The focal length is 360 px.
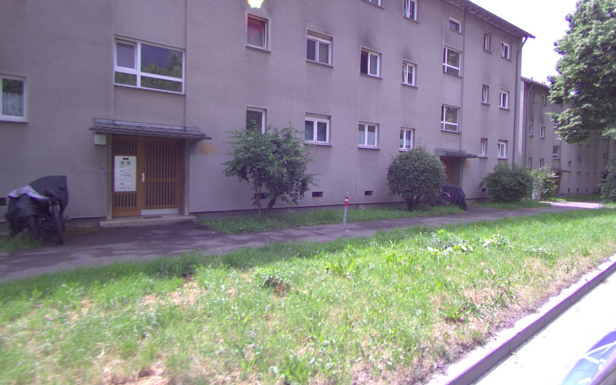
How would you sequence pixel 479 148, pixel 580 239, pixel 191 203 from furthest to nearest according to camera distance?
pixel 479 148 > pixel 191 203 > pixel 580 239

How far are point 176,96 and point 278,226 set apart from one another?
4584mm

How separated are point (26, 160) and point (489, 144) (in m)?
19.7

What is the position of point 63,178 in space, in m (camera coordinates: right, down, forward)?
(-5.54, -0.31, 8.03)

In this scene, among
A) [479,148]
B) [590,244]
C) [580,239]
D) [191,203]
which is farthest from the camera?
[479,148]

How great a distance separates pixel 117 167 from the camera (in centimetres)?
956

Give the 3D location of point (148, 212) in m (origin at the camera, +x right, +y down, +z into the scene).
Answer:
(-4.47, 0.53, 10.01)

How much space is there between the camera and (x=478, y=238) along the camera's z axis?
6.91 meters

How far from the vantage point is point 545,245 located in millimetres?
6533

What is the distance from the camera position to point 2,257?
5.58m

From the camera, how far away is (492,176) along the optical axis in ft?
57.6

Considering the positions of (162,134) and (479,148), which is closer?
(162,134)

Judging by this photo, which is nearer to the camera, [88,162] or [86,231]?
[86,231]

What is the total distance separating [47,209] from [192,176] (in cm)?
366

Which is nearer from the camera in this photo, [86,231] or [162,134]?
[86,231]

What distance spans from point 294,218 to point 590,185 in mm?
40962

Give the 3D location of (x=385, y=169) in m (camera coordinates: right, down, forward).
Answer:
(3.18, -0.90, 14.57)

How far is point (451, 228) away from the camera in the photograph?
28.0ft

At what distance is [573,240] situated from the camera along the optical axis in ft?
24.6

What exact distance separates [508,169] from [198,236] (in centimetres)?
1555

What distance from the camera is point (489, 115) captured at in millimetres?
18936

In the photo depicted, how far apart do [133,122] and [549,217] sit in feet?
39.8

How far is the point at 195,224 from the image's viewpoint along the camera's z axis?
931 cm
